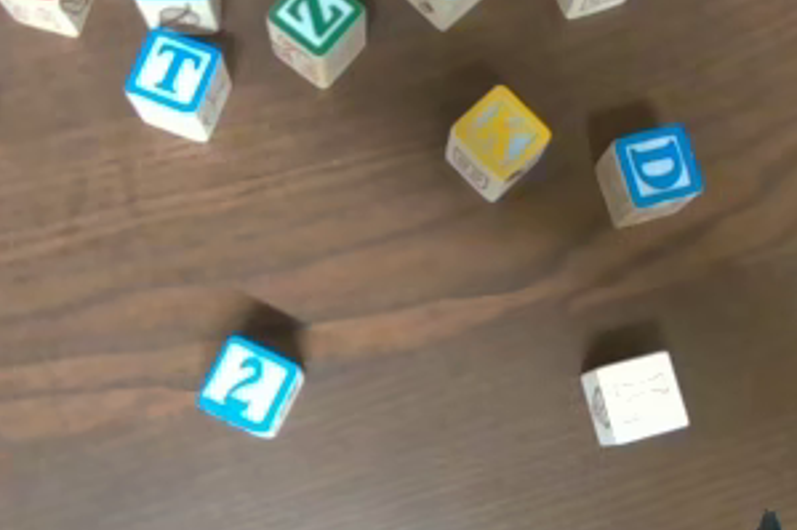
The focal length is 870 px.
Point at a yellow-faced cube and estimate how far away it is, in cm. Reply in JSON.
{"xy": [497, 145], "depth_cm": 34.6}
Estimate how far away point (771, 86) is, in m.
0.39
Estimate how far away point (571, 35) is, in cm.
38.8
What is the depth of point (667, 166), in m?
0.35
